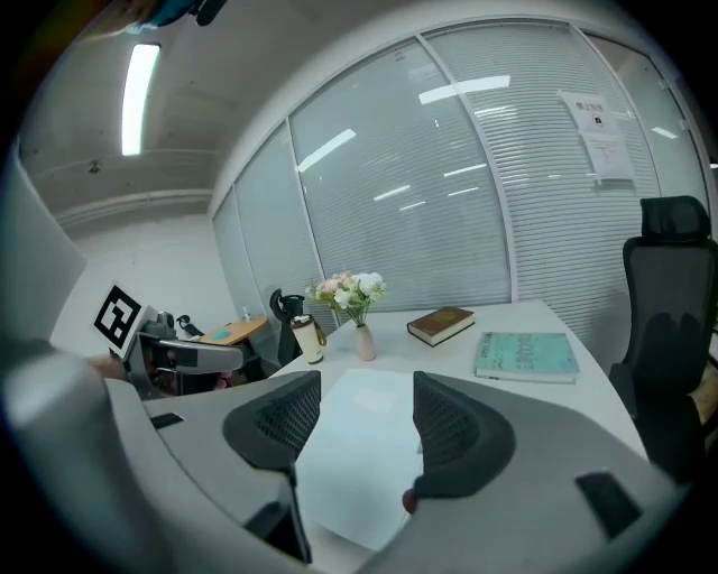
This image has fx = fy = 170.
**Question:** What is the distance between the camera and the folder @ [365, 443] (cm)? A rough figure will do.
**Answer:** 23 cm, roughly.

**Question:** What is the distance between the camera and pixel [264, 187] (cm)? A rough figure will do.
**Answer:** 131 cm, roughly.

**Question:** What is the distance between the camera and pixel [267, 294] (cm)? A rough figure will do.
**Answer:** 170 cm, roughly.

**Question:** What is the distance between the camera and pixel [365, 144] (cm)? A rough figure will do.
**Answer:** 80 cm, roughly.

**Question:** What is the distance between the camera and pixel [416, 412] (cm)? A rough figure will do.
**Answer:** 10 cm, roughly.

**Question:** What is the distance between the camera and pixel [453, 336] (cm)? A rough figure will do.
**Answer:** 57 cm, roughly.

